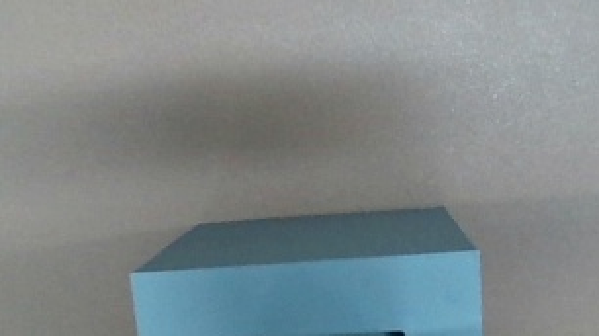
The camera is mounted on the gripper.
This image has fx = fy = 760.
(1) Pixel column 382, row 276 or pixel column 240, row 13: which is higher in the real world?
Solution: pixel column 382, row 276
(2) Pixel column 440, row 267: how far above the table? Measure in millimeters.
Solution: 73
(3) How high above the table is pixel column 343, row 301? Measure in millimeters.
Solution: 73
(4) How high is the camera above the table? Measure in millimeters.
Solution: 268
